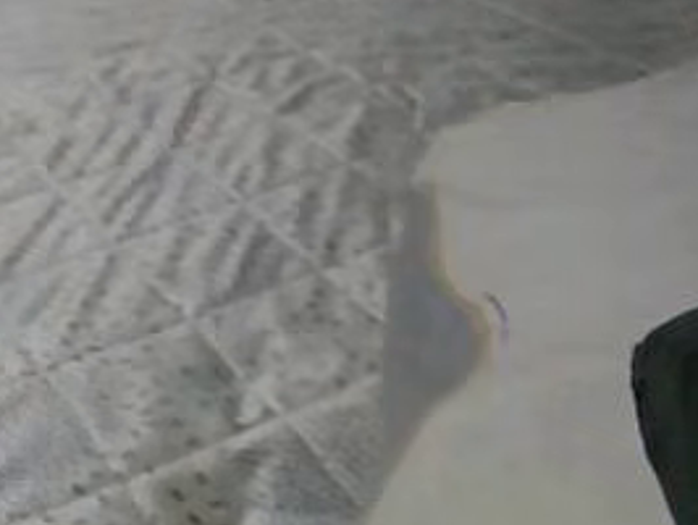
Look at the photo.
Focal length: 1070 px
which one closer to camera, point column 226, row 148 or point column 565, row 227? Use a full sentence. Of point column 226, row 148 and point column 565, row 227, nearest the camera position is point column 565, row 227.
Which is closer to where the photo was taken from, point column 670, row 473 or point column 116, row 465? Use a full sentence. Between point column 116, row 465 and point column 670, row 473, the nearer to the camera turns out to be point column 670, row 473.
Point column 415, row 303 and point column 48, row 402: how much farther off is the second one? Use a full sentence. Along the viewing axis, point column 48, row 402 lies beyond point column 415, row 303 by 92 millimeters.
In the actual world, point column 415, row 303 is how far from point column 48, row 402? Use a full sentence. Measured in 3D, the distance from point column 415, row 303 to point column 48, row 402 is 225 millimeters.
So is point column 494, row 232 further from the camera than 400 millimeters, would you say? Yes
